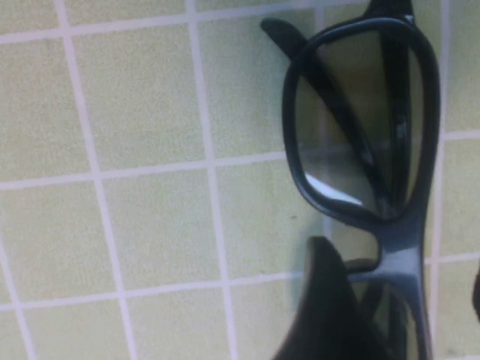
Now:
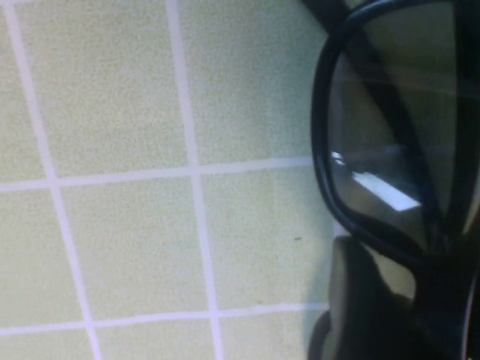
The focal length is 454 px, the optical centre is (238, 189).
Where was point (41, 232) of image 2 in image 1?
[85, 216]
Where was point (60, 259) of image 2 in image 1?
[100, 239]
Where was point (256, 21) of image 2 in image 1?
[259, 46]
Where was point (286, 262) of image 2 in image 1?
[283, 237]
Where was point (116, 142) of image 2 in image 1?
[148, 142]
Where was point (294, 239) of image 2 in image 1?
[291, 218]
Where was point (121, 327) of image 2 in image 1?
[149, 296]
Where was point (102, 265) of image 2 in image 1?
[134, 243]
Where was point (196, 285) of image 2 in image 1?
[210, 258]
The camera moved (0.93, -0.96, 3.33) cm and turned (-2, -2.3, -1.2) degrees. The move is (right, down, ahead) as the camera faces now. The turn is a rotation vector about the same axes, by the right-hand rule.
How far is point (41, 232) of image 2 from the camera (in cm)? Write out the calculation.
Same point in image 1: (85, 216)
Lens distortion: small
Without the rotation = (85, 216) rotated by (2, 2.3, 1.2) degrees = (105, 197)
Shift in x = 105 - 41 = 64 px
Pixels from centre = 105 - 238 = -133 px
Depth = (focal length * move right - pixels from centre * move ahead) / shift = (454 * 0.93 - (-133) * 3.33) / 64 = (422.22 - (-442.89)) / 64 = 865.11 / 64 = 13.5 cm
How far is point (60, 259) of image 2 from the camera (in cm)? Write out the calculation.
Same point in image 1: (100, 239)
Lens distortion: small
Without the rotation = (100, 239) rotated by (2, 2.3, 1.2) degrees = (119, 220)
Shift in x = 119 - 60 = 59 px
Pixels from centre = 119 - 238 = -119 px
Depth = (focal length * move right - pixels from centre * move ahead) / shift = (454 * 0.93 - (-119) * 3.33) / 59 = (422.22 - (-396.27)) / 59 = 818.49 / 59 = 13.9 cm
